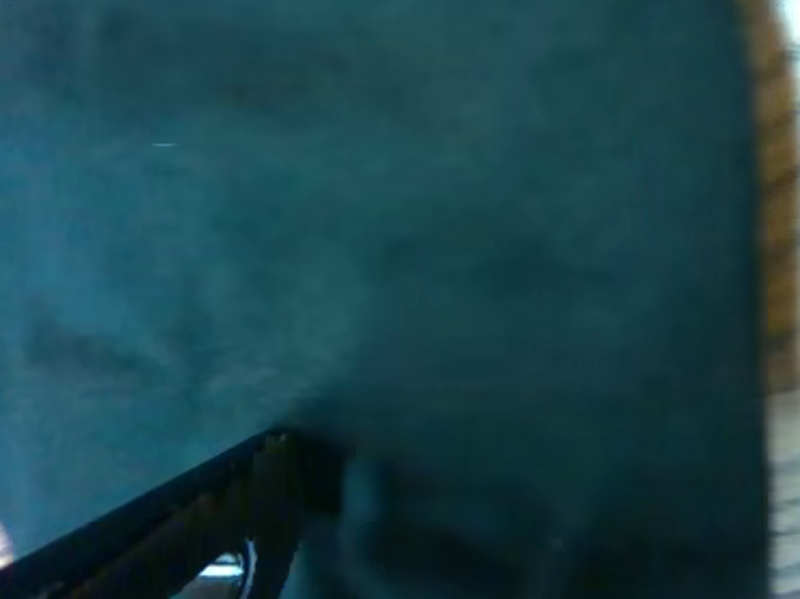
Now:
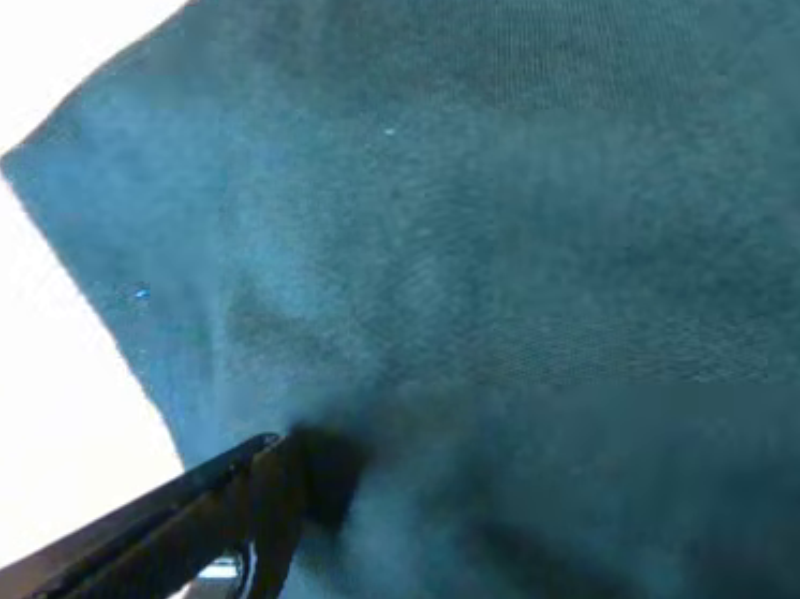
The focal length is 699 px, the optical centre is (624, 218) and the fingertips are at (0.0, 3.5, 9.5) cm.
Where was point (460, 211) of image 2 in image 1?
[242, 219]
